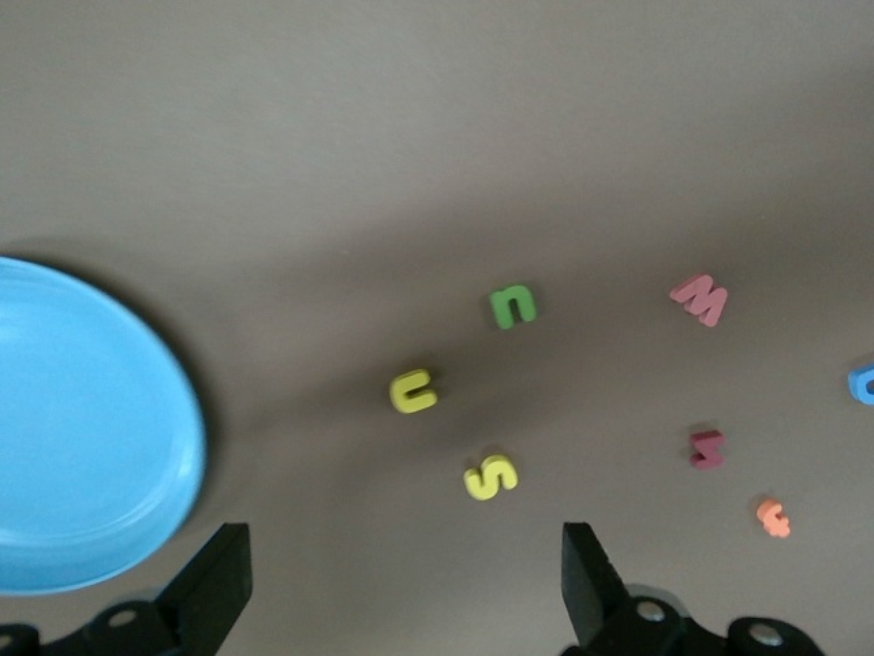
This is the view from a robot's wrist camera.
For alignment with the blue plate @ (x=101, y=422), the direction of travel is left.
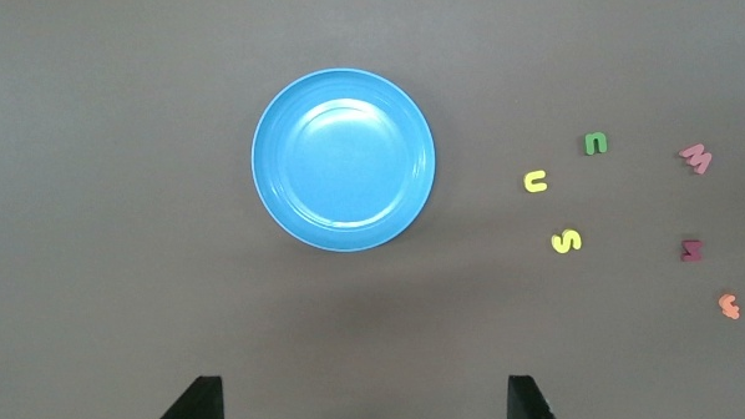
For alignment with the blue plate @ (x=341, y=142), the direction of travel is left.
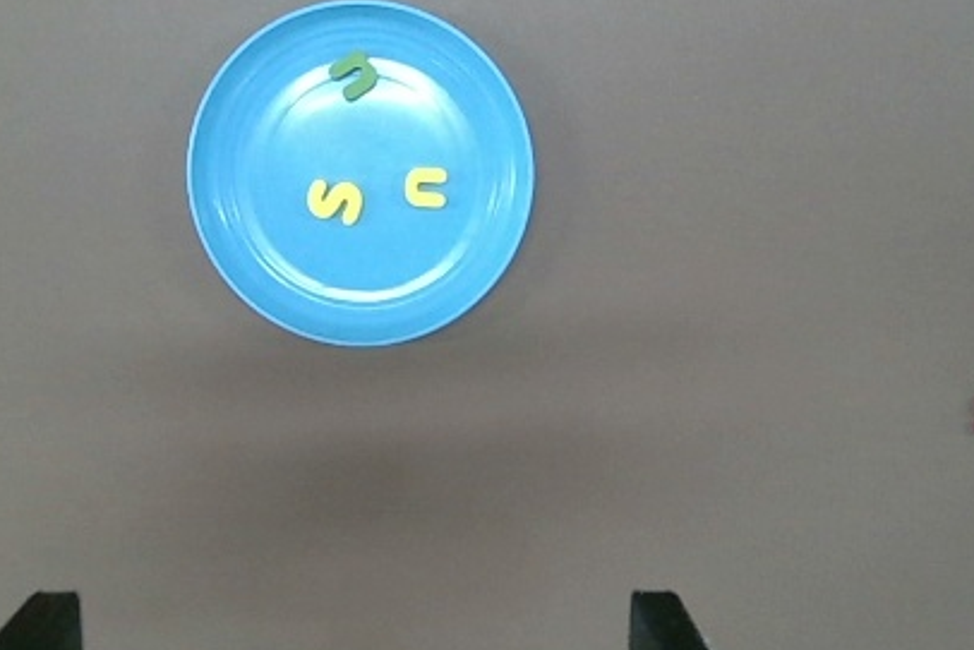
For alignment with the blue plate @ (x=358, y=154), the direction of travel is left.
